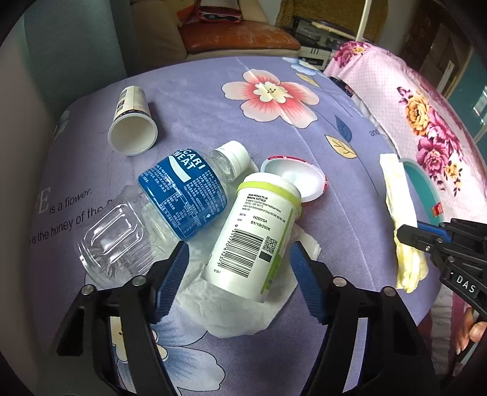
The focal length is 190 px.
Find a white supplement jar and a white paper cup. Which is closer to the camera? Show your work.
White supplement jar: at (249, 249), depth ≈ 11.2 cm
White paper cup: at (132, 134), depth ≈ 17.9 cm
Depths: 11.2 < 17.9
Closer to the camera: white supplement jar
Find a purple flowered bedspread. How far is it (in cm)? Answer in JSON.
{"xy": [254, 100], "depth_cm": 25.6}
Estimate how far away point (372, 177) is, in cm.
20.9
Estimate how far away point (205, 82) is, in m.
0.274
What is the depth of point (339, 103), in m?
0.278
